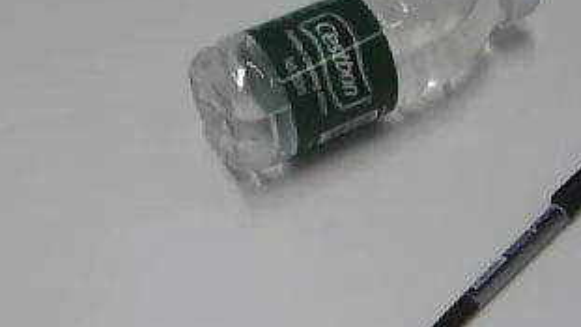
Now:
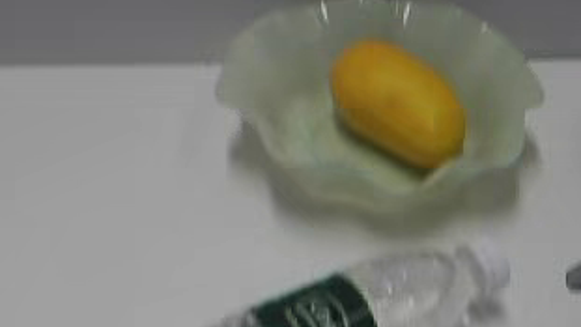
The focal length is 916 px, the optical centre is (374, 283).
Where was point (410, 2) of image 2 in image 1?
out of view
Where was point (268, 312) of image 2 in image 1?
[268, 35]
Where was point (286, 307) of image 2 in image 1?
[289, 29]
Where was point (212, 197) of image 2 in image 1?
out of view
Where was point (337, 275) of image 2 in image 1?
out of view
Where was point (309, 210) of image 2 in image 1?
out of view
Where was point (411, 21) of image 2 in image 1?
out of view
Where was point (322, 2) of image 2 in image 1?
out of view
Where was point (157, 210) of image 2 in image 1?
out of view
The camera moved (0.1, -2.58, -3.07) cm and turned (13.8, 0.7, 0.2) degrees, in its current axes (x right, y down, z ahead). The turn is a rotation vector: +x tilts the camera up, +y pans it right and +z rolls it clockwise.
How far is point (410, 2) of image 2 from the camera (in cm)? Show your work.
In image 1: out of view, so can't triangulate
Estimated depth: about 67.4 cm
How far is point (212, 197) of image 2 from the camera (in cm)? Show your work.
In image 1: out of view, so can't triangulate
Estimated depth: about 59.4 cm
